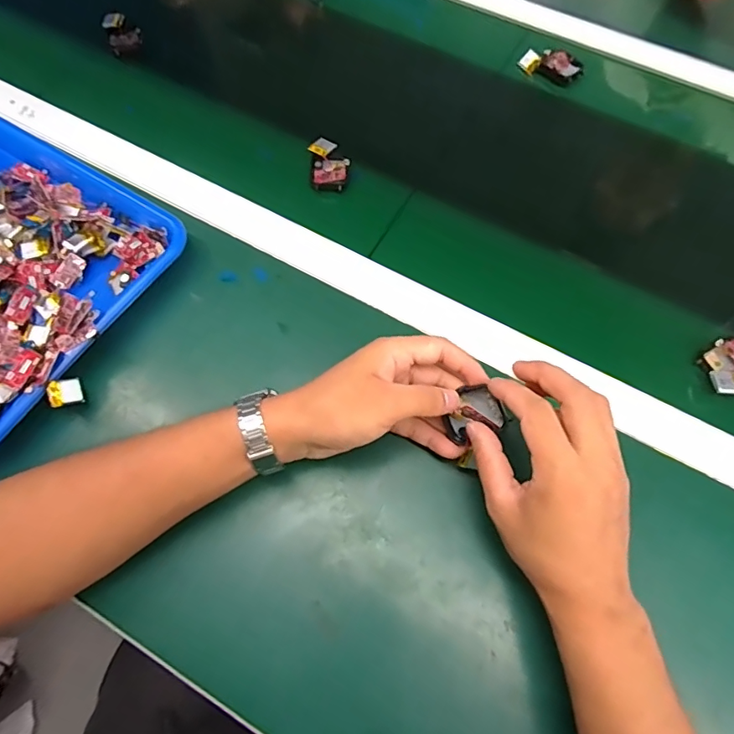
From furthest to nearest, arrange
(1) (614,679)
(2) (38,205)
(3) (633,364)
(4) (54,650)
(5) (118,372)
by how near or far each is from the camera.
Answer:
(4) (54,650) > (3) (633,364) > (2) (38,205) > (5) (118,372) > (1) (614,679)

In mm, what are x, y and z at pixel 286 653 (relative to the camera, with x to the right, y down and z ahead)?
(-52, 185, 309)

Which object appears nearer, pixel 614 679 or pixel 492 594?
pixel 614 679

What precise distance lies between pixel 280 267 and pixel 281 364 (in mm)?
92

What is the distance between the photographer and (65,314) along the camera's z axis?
1.185ft

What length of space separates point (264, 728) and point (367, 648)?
76 mm

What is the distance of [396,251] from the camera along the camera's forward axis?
467 millimetres

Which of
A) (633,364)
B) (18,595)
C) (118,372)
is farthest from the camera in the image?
(633,364)

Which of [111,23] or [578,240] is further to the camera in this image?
[578,240]

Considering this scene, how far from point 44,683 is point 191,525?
89.1 centimetres

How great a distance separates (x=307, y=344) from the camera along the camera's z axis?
0.406 meters

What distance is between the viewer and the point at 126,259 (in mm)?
408

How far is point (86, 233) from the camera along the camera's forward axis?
0.408 meters

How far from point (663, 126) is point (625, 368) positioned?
70.2cm

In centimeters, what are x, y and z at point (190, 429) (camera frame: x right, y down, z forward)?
(-11.1, 3.9, 30.3)

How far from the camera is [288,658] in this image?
309mm

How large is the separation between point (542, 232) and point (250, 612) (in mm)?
983

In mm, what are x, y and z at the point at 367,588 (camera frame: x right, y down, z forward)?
(0, 151, 326)

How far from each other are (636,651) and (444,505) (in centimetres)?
13.7

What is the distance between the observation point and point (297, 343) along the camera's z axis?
40.7 centimetres

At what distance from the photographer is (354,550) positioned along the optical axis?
0.336m

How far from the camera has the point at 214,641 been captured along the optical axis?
309 millimetres

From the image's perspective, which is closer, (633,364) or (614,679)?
(614,679)
